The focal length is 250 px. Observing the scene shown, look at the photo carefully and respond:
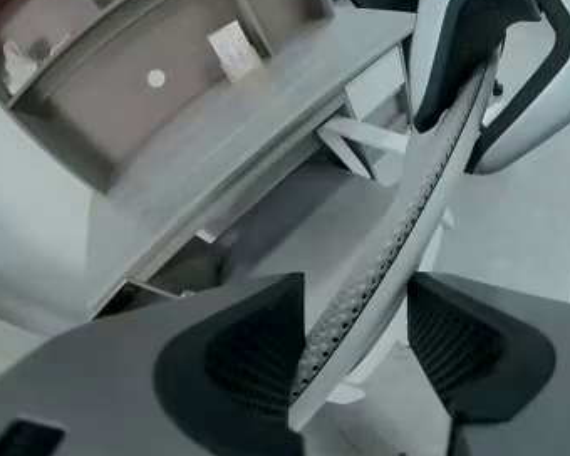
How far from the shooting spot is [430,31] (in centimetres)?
7.5

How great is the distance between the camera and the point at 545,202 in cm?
65.3

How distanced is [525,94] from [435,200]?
58 millimetres

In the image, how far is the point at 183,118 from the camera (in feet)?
2.237

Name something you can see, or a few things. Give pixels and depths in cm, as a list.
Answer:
- backrest [433, 175]: 8.6 cm

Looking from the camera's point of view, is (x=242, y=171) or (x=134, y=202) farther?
(x=134, y=202)

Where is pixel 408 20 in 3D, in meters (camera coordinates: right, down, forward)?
(0.285, -0.509, 0.434)

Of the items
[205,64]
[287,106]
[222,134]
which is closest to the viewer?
[287,106]

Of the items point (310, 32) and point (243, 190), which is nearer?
point (243, 190)

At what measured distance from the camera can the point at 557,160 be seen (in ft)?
2.124

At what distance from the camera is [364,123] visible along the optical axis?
0.625 metres

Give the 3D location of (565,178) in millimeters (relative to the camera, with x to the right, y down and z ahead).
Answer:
(1105, -111, 615)

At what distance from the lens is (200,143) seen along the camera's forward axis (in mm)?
564

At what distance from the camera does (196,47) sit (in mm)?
638

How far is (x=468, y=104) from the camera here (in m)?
0.086

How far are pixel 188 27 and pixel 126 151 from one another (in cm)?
41.7

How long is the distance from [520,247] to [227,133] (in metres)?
1.010

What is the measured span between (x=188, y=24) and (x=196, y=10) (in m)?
0.045
